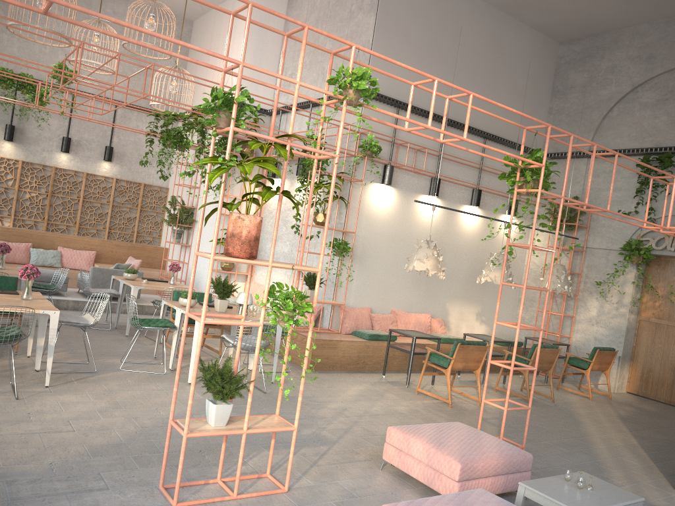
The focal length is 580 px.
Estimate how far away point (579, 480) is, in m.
4.338
